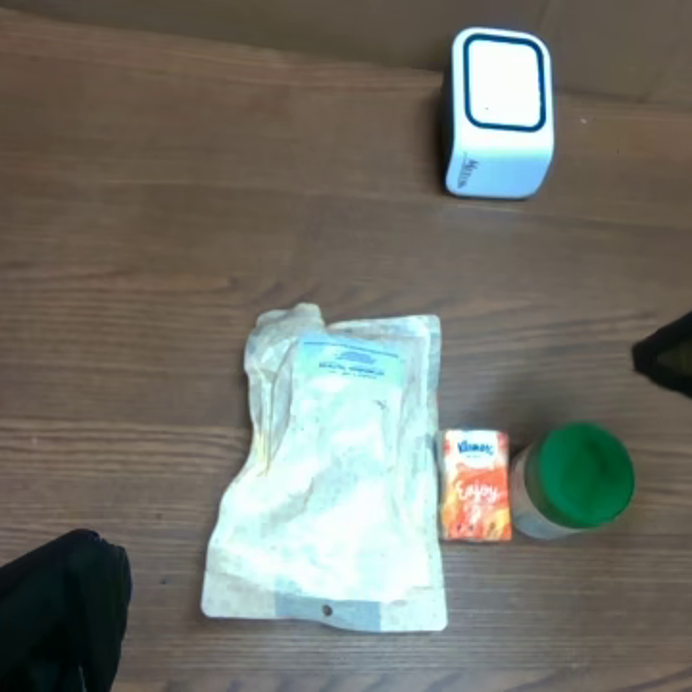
Suppose a hand passes sideways just in front of the lens, blocking the pale pouch @ column 323, row 554 later than the packet @ column 473, row 448. From which side, left or right, did it enter? Answer: right
Putting the bottle @ column 571, row 473 and the pale pouch @ column 323, row 554 in a lunchbox without changing their sideways order in the image, on which side does the pale pouch @ column 323, row 554 end up: right or left? Answer: left
Measuring in pixels up from the bottom edge of the photo, is the packet @ column 473, row 448 at a greater height than the pale pouch @ column 323, row 554? Answer: yes
